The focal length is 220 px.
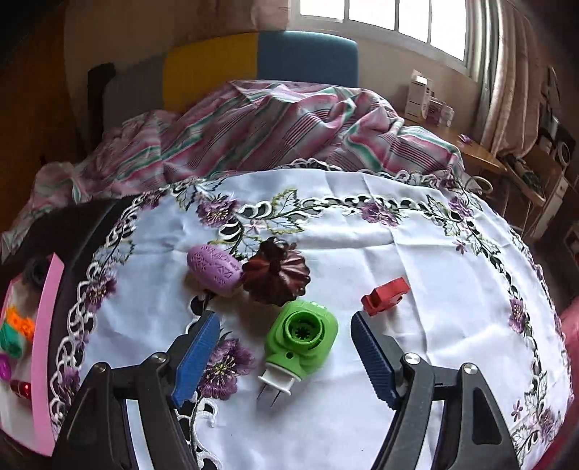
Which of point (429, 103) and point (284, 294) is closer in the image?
point (284, 294)

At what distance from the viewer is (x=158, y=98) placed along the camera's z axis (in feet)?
2.06

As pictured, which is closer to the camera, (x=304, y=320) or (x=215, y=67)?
(x=304, y=320)

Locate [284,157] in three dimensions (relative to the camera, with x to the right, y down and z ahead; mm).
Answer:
(-1, -194, 426)

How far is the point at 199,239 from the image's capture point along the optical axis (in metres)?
0.27

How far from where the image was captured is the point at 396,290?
0.19m

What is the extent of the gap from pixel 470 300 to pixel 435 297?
64 millimetres

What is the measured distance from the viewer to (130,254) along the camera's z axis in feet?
0.83

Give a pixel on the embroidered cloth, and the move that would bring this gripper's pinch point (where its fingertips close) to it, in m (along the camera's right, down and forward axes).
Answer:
[362,415], offset (0.065, 0.102, 0.013)

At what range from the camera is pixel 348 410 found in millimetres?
147

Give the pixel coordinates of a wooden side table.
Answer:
[474, 152]

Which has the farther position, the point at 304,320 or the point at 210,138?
the point at 210,138

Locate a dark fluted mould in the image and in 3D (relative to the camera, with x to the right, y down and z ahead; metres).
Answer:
(274, 274), at (-0.009, 0.020, 0.199)

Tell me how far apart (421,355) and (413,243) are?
0.16m

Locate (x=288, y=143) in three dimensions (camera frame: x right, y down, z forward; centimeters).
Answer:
(0.8, -22.4, 41.6)

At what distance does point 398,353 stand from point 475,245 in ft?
1.12

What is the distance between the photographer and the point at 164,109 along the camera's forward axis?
0.66m

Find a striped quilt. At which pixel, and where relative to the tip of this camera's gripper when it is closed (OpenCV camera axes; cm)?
(271, 126), offset (-2.9, -31.2, 30.1)

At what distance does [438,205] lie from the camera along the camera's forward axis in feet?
1.08

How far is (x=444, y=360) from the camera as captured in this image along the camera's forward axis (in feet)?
0.54

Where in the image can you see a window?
[380,18]

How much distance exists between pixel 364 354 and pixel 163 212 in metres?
0.33
